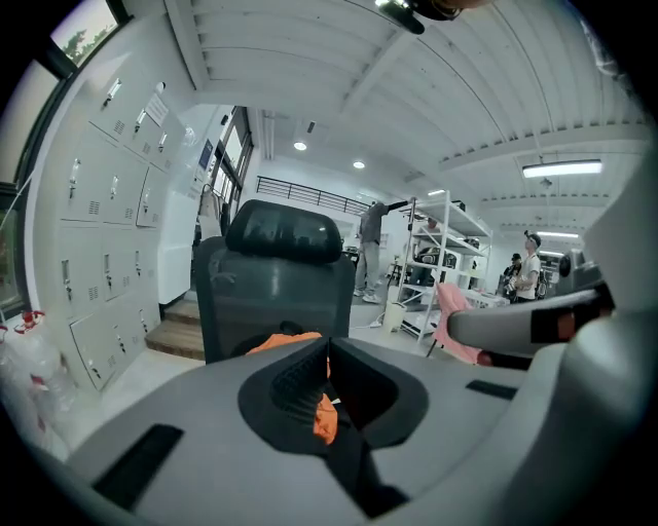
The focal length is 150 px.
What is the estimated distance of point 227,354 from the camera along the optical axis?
0.35 meters

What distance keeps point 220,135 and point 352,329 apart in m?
3.91

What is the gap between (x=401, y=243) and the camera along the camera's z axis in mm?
5461

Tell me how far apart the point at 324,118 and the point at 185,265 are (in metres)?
2.40

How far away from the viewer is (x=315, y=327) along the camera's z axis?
0.48 m

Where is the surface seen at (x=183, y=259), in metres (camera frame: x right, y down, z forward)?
(-1.508, -0.039, 1.271)

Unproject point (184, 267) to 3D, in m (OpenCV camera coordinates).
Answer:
(-1.523, 0.047, 1.299)

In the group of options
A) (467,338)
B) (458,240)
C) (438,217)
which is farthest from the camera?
(438,217)

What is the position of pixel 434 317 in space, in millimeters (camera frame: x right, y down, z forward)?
(1645, 858, 2091)

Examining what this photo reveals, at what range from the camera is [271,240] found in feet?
1.44

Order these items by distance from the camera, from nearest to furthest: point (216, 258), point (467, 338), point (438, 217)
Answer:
1. point (467, 338)
2. point (216, 258)
3. point (438, 217)

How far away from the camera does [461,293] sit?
1526mm

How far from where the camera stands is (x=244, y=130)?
3.55m

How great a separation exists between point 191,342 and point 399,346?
2.10 m

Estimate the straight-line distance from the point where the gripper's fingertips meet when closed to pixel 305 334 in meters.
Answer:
0.32

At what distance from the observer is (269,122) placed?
3658 mm

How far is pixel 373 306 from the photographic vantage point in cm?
213.9

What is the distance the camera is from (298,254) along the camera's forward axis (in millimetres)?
485

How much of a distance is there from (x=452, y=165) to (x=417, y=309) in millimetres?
2504

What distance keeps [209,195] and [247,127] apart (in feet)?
11.44

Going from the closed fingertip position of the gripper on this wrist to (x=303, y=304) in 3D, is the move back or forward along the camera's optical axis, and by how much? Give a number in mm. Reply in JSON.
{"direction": "forward", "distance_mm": 373}

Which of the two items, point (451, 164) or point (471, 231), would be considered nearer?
point (451, 164)

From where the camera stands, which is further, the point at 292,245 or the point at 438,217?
the point at 438,217

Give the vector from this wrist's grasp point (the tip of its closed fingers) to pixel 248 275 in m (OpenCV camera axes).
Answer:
(-0.241, -0.017, 0.311)

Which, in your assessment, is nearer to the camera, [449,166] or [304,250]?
[304,250]

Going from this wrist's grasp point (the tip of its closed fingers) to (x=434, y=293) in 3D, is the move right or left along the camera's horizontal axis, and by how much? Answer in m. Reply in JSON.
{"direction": "right", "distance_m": 1.295}

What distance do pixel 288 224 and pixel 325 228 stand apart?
0.389 ft
